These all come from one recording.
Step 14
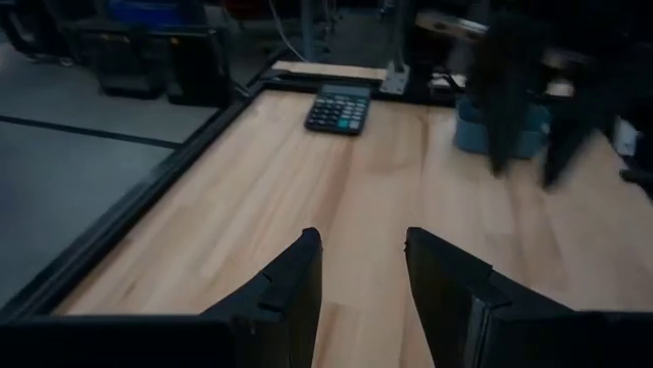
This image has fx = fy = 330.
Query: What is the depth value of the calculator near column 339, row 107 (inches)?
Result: 26.7 inches.
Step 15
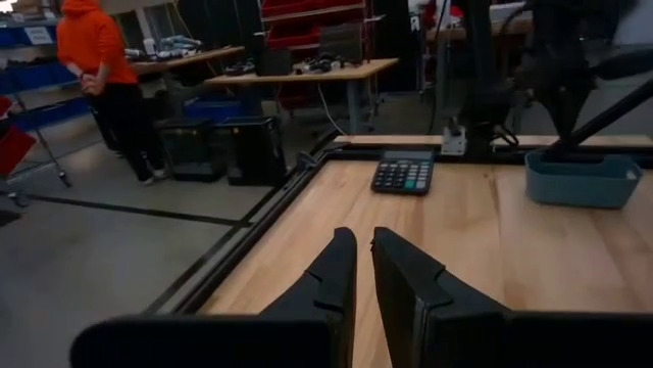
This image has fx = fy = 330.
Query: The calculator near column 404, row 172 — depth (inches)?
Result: 27.6 inches.
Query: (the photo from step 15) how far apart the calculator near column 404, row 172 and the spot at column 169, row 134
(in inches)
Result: 107.8 inches.
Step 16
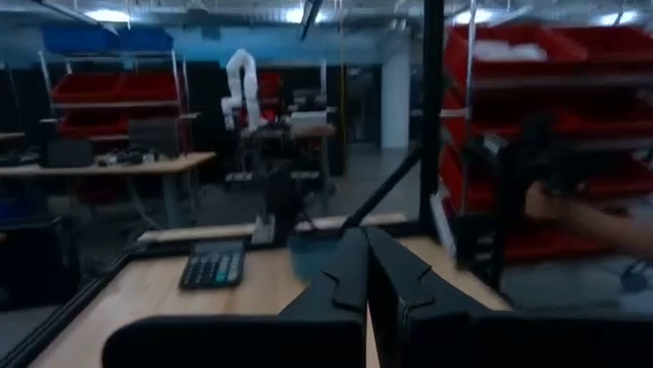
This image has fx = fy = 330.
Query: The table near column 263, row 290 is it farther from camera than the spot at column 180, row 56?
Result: No.
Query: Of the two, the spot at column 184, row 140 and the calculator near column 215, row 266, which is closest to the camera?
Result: The calculator near column 215, row 266.
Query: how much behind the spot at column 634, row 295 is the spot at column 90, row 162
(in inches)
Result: 24.9 inches.
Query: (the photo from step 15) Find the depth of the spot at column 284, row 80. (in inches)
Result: 108.1 inches.
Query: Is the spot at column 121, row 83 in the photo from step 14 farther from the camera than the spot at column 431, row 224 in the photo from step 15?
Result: Yes.
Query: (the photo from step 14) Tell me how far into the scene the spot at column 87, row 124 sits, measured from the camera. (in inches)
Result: 93.9 inches.
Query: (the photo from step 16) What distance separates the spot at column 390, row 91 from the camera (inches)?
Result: 181.3 inches.
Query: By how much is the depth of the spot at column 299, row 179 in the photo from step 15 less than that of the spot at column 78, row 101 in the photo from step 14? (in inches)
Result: 75.0 inches.
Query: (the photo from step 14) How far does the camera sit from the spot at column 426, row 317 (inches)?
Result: 3.5 inches.
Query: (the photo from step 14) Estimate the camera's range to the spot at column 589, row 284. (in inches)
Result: 15.2 inches.
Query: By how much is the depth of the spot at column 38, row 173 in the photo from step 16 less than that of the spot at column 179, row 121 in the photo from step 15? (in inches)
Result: 21.8 inches.
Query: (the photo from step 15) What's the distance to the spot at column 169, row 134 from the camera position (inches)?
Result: 114.2 inches.
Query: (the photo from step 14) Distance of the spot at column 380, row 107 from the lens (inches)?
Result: 28.4 inches.
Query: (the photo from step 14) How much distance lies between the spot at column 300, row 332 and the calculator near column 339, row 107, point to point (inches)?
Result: 25.2 inches.
